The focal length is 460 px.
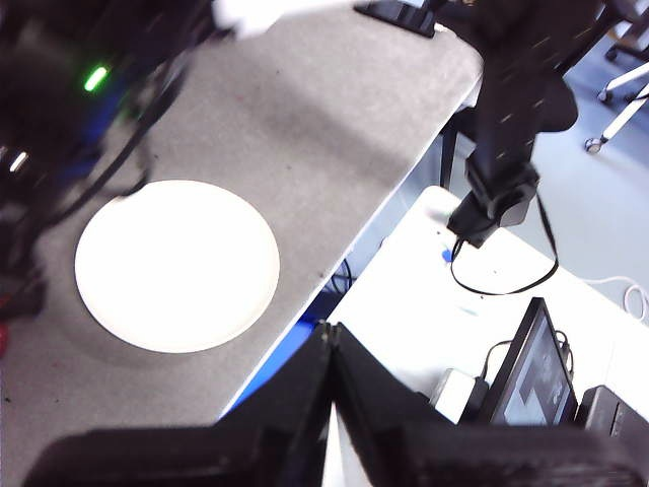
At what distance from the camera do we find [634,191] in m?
2.097

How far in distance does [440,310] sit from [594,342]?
0.722ft

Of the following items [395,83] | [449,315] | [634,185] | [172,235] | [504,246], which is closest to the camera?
[172,235]

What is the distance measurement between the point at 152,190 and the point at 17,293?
0.539ft

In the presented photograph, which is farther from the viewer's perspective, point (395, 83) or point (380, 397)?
point (395, 83)

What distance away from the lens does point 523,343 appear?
1.388 ft

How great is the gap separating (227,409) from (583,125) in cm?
238.9

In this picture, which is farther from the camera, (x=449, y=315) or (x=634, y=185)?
(x=634, y=185)

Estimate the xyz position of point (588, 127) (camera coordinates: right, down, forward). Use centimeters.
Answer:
(126.3, -57.5, 228.0)

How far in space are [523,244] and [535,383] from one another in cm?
27.3

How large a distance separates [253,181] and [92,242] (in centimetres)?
20.0

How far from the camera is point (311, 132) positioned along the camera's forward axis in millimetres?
656

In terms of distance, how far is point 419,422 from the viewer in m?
0.078

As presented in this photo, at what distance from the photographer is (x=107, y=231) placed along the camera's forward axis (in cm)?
48.0

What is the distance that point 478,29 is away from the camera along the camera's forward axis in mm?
400

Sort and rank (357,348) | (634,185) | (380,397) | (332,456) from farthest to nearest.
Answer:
1. (634,185)
2. (332,456)
3. (357,348)
4. (380,397)

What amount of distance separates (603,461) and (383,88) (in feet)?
2.480

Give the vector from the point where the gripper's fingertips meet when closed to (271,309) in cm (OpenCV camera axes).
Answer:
(-6.7, 4.5, 37.2)

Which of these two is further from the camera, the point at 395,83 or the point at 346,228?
the point at 395,83

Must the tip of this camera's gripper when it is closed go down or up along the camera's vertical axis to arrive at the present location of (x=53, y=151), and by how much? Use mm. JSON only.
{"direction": "up", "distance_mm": 78}

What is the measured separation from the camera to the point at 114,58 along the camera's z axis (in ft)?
0.805

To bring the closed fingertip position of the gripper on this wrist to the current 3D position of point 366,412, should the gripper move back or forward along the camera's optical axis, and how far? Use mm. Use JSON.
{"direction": "back", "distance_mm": 51}

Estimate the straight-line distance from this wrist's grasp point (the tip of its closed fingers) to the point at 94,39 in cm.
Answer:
20.5

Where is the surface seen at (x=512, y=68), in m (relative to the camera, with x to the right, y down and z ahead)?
(0.156, -0.152, 0.399)

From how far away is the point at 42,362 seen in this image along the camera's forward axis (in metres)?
0.416

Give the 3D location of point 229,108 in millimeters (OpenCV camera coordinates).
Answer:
(-141, -187, 634)

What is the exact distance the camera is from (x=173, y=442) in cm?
5.5
